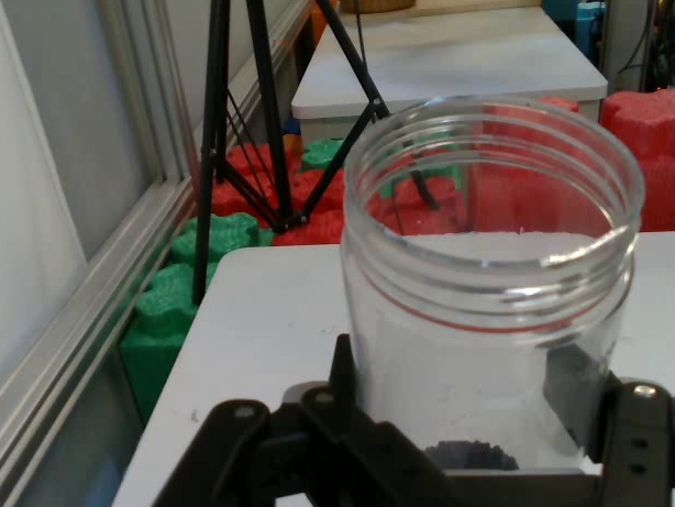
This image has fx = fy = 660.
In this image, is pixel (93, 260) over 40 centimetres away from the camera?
Yes
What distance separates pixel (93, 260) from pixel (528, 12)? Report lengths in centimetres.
149.7
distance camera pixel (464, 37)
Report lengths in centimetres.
170.2
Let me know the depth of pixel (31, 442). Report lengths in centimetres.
62.3
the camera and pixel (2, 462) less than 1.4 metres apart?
Yes
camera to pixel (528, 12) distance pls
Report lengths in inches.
74.5
